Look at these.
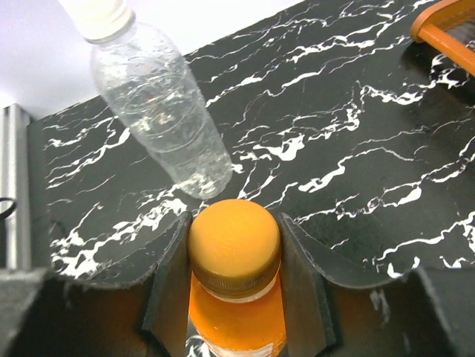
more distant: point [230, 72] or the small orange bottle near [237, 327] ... point [230, 72]
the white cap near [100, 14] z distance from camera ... 0.153m
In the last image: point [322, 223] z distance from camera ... 0.281m
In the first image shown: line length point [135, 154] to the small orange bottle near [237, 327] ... 0.289m
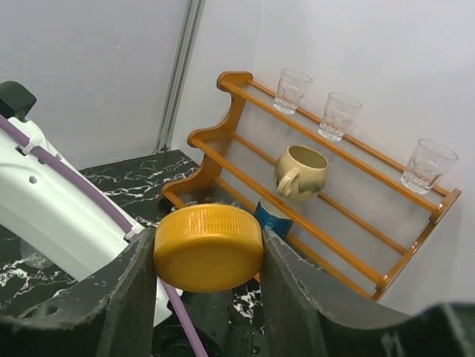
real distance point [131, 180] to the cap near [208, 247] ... 0.831m
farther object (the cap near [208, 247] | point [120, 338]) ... the cap near [208, 247]
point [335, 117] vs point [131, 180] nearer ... point [335, 117]
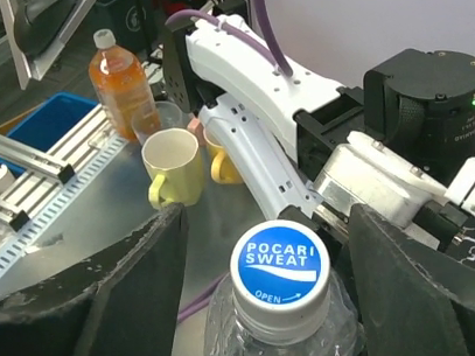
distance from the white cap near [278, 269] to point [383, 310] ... 0.037m
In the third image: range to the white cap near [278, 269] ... 0.132m
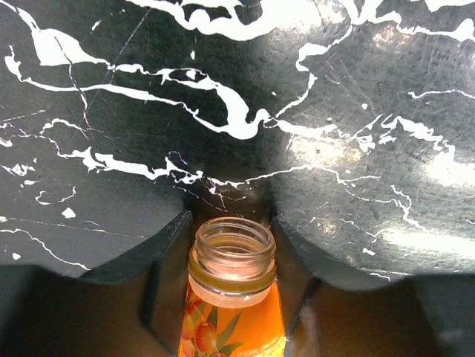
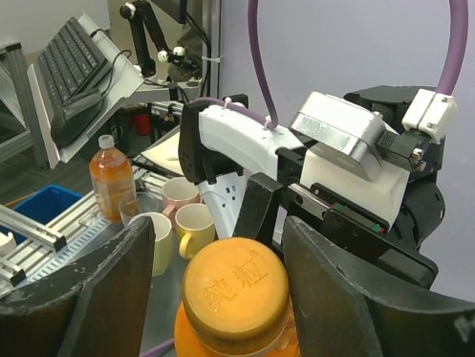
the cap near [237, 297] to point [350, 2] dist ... 0.585m
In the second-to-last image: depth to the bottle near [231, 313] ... 0.119m
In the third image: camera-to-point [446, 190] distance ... 0.190m
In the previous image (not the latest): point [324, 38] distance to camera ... 0.110m
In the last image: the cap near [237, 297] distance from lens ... 0.129m
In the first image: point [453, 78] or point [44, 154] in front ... point [453, 78]
